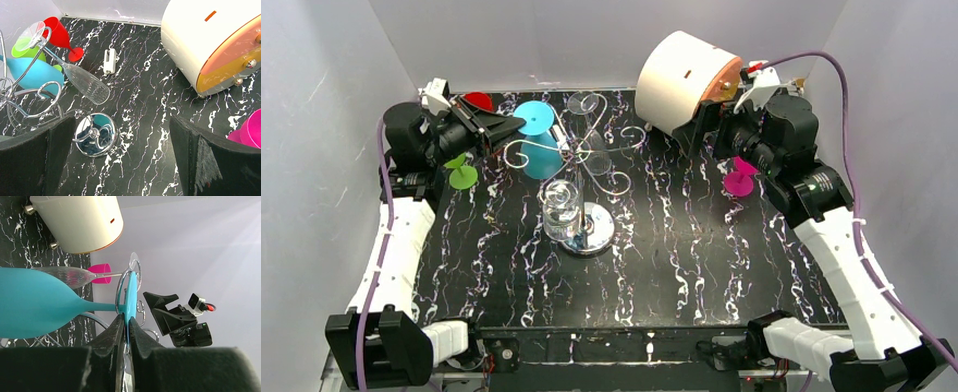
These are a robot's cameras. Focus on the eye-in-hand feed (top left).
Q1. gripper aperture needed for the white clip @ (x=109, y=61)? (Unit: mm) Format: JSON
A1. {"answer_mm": 45}

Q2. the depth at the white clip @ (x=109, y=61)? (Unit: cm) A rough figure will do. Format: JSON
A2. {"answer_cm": 59}

